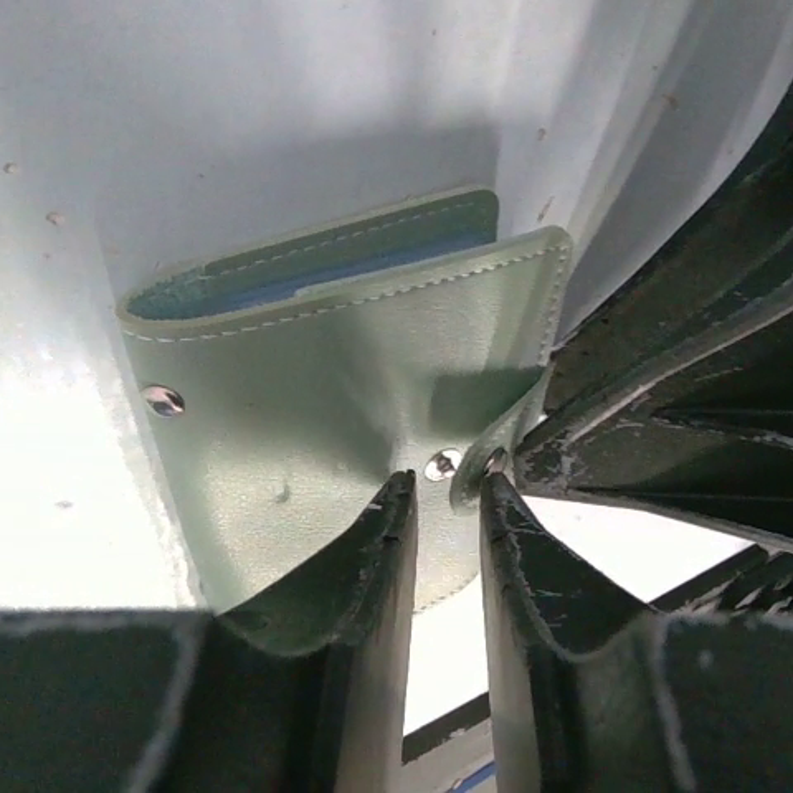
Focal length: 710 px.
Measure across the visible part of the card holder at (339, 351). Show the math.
Actual span ≈ 7.8 cm
Opposite edges: (165, 476), (543, 367)
Span in the image = √((543 - 165)² + (476 - 367)²) = 393 px
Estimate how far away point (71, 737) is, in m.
0.031
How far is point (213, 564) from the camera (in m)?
0.146
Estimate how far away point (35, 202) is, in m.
0.095
